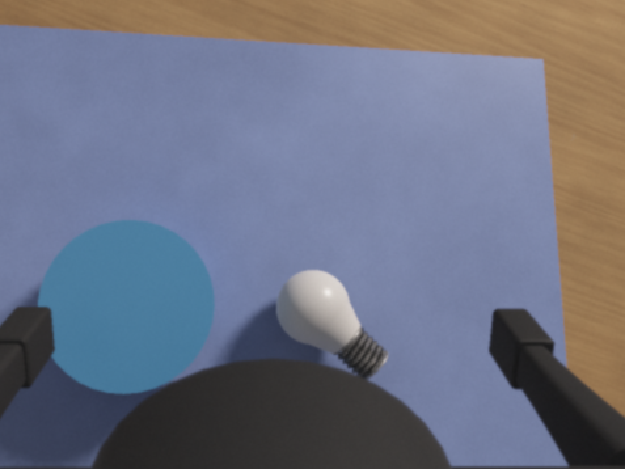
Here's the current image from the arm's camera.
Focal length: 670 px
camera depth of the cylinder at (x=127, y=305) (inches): 8.2
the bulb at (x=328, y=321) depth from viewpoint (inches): 8.6
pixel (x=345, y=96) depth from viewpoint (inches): 10.1
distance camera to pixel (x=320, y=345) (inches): 8.9
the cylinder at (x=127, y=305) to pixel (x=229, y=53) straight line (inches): 4.1
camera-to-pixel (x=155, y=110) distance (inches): 9.5
